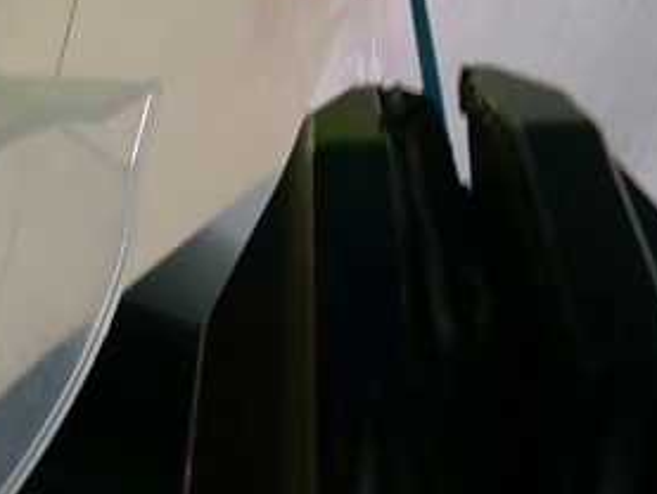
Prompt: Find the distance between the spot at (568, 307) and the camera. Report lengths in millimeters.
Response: 62 mm

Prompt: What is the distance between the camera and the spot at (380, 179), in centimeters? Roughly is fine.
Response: 7 cm

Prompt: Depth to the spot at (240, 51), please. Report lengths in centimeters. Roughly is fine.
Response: 43 cm

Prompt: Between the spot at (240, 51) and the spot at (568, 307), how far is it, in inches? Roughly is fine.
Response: 15 in

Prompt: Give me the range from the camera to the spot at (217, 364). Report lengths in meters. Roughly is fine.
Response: 0.07 m

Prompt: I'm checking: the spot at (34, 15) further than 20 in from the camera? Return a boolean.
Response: false

